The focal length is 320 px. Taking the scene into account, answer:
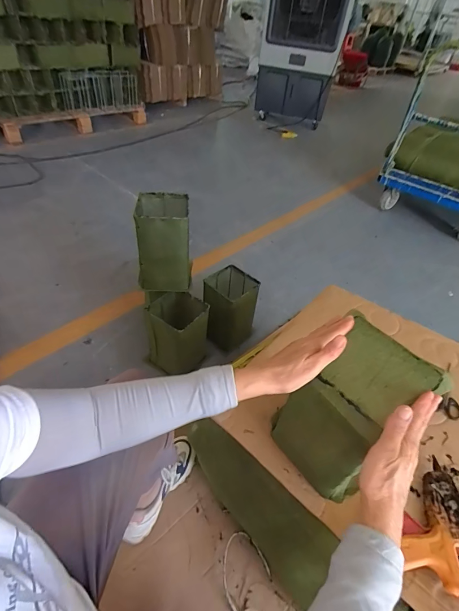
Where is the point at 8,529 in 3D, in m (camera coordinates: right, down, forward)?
(-0.187, 0.190, 0.269)

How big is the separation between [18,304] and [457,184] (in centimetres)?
236.7

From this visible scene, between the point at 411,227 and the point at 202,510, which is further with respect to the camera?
the point at 411,227

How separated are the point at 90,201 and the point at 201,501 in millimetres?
1522

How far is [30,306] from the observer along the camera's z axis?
130.6 centimetres

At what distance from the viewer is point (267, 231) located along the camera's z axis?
1.667 m

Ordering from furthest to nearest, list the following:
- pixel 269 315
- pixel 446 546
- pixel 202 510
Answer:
pixel 269 315
pixel 202 510
pixel 446 546

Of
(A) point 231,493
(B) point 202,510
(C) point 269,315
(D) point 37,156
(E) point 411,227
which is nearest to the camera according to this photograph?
(A) point 231,493

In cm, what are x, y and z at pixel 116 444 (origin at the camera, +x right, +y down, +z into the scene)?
(-13.8, 16.9, 38.7)

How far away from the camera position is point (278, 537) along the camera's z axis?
0.654m

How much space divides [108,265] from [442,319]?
1.514m

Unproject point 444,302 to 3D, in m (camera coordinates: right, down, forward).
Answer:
(0.970, -0.014, 1.440)

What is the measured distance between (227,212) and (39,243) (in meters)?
1.012

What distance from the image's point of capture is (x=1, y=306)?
1280mm

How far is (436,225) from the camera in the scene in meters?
1.895

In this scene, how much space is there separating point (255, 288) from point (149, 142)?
2.043 meters

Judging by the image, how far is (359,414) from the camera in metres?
0.383

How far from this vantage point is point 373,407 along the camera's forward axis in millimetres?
392

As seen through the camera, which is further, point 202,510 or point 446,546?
point 202,510

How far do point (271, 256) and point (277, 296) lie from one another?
245 millimetres

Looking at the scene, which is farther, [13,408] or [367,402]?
[367,402]

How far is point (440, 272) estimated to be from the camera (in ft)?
5.292

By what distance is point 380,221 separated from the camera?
1922 mm
